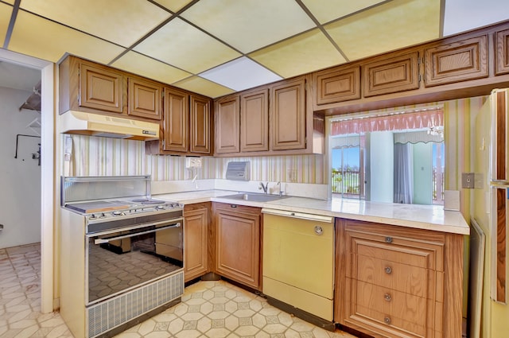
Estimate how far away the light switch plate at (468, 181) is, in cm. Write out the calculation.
Endpoints: (468, 172), (468, 188)
Actual size ≈ 13.1 cm
Size in pixels = 188 - 172 = 16 px
Focal length ≈ 240 px
Depth = focal length * actual size / size in pixels = 240 * 13.1 / 16 = 196.5 cm
